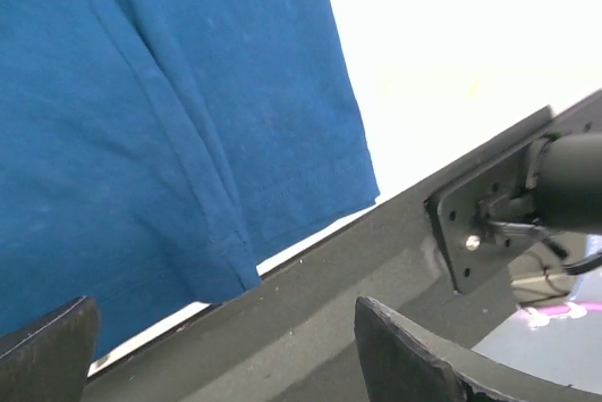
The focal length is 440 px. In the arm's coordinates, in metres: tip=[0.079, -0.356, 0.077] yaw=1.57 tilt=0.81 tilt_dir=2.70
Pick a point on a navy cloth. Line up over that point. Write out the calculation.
Navy cloth: at (121, 130)
Spot straight below the gripper: (183, 279)
Error right in the image ≈ -0.023 m
Error up in the image ≈ 0.063 m
Image right, in the arm's axes = (cos(yaw), sin(yaw)) = (cos(1.57), sin(1.57)) = (0.001, 1.000)
Image up, in the arm's axes = (-sin(yaw), cos(yaw)) = (-1.000, 0.001)
Move = error right * image right + error up * image up = -0.023 * (0.001, 1.000) + 0.063 * (-1.000, 0.001) = (-0.063, -0.023) m
Target = tip + move = (0.079, -0.356) + (-0.063, -0.023) = (0.016, -0.379) m
Distance to move = sqrt((-0.063)^2 + (-0.023)^2) = 0.067 m
Already lined up (within 0.02 m)? 0.067 >= 0.02, so no
